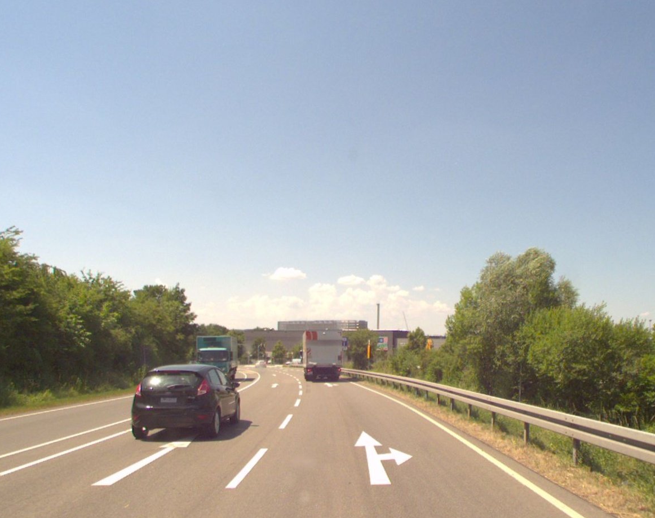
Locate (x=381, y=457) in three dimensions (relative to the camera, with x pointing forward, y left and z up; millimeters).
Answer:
(8120, -860, -3060)

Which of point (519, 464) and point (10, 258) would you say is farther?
point (10, 258)

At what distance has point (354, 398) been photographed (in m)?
21.2

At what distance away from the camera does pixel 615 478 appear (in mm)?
6080

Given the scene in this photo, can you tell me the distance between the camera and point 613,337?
26.5 m

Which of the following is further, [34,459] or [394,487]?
[34,459]

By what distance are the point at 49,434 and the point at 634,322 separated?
2575 centimetres

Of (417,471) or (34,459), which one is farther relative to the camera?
(34,459)

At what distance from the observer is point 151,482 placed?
22.0 ft

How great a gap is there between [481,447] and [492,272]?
3081cm

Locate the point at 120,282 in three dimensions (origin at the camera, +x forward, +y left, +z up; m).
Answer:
(42.97, 15.70, -2.03)

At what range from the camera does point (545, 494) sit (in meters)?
5.67

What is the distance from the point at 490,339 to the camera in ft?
126

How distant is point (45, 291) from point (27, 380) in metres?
5.91

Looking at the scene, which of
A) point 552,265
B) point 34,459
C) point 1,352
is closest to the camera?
point 34,459

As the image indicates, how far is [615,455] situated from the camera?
6.72 meters

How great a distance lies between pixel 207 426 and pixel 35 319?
2210cm

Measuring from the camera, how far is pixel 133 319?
44190 mm

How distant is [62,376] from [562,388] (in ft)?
89.9

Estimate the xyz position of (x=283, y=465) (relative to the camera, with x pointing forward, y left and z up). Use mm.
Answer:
(7610, 631, -2971)

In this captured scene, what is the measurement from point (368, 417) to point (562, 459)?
713 cm

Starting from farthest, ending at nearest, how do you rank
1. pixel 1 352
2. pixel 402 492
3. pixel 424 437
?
1. pixel 1 352
2. pixel 424 437
3. pixel 402 492

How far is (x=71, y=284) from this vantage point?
35.4 metres
